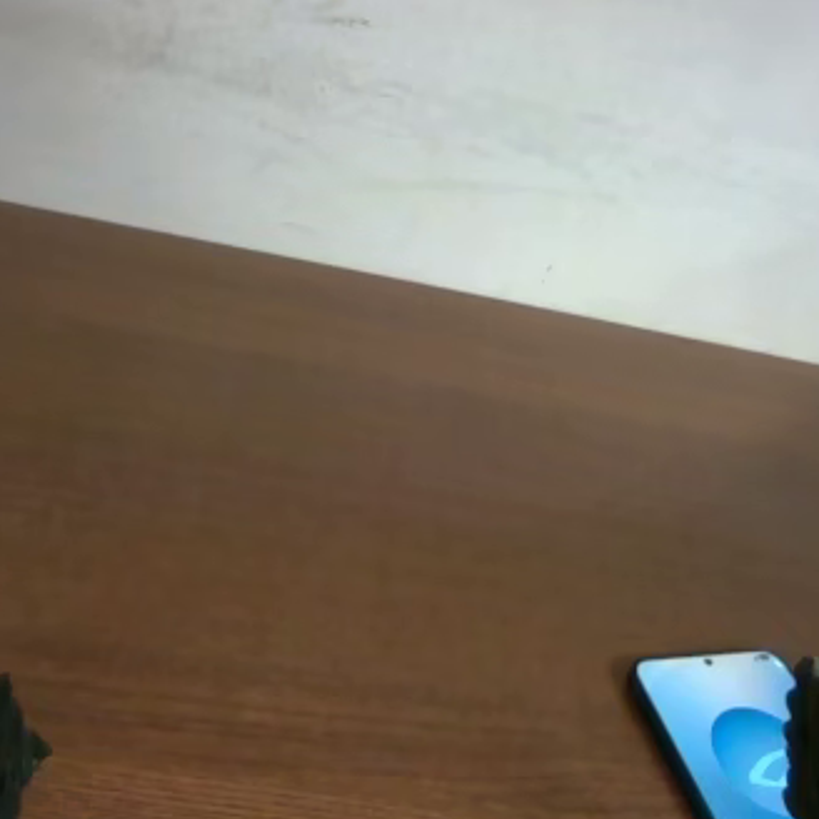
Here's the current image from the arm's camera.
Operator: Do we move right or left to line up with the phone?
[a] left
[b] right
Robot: b
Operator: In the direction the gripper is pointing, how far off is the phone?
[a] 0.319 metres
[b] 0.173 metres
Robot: b
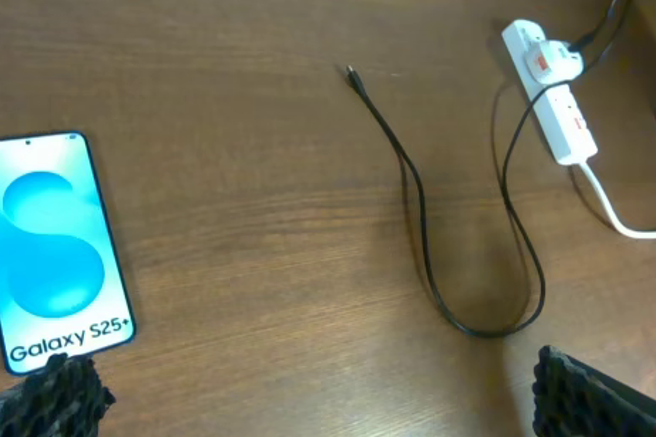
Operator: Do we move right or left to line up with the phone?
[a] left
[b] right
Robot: a
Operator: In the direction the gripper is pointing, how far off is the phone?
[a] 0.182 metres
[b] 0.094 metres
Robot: a
